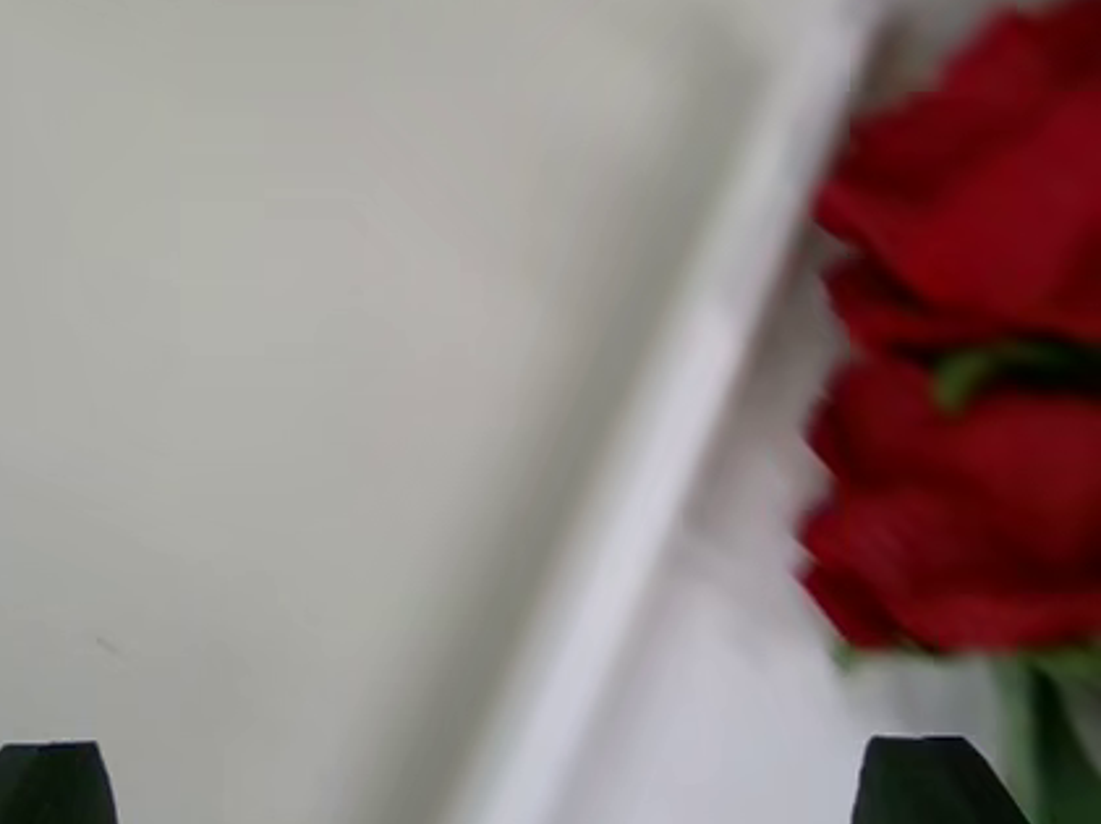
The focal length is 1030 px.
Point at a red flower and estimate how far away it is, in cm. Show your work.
Location: (1008, 516)
Endpoints: (950, 417), (950, 650)
Size in pixels = 650 − 417 = 233 px
Real size ≈ 4.7 cm
Distance from the camera = focal length × real size / size in pixels = 1030 × 4.7 / 233 = 20.8 cm
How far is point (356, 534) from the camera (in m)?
0.27
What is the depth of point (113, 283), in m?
0.28
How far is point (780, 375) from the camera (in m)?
0.27
